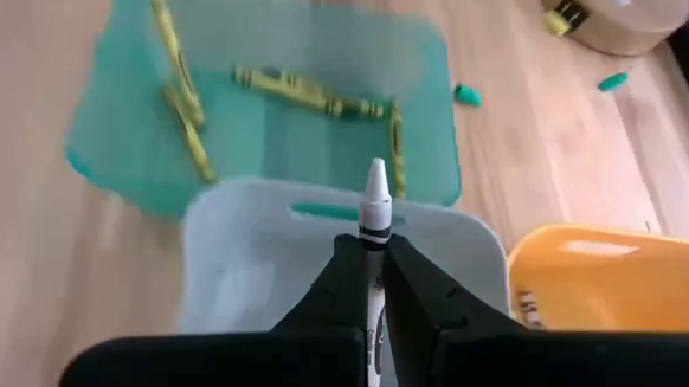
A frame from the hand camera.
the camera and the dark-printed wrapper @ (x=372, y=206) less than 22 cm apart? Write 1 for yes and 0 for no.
1

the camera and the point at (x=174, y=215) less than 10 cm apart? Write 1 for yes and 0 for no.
0

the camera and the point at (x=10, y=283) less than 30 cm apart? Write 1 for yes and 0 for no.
1

